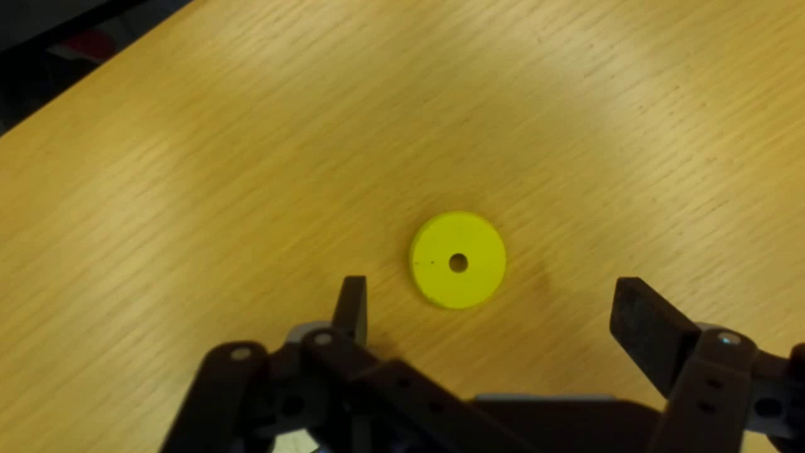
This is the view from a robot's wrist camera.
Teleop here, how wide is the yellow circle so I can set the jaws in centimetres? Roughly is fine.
About 4 cm.

